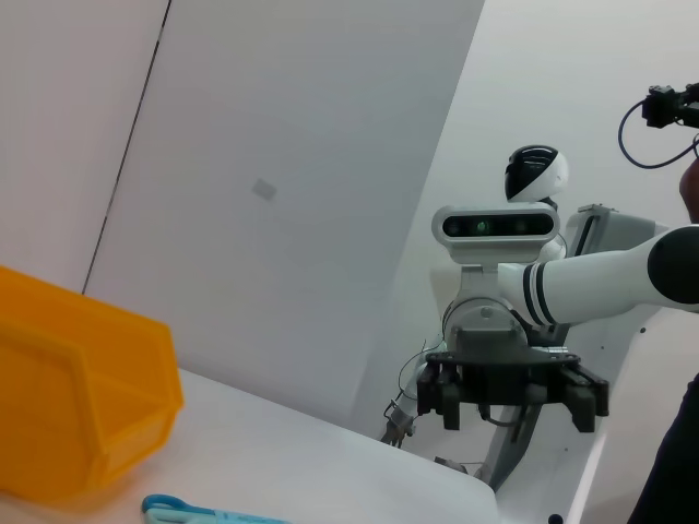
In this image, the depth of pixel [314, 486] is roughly 65cm.
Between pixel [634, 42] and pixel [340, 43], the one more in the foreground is pixel [340, 43].
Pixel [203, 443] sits 66cm from the camera.
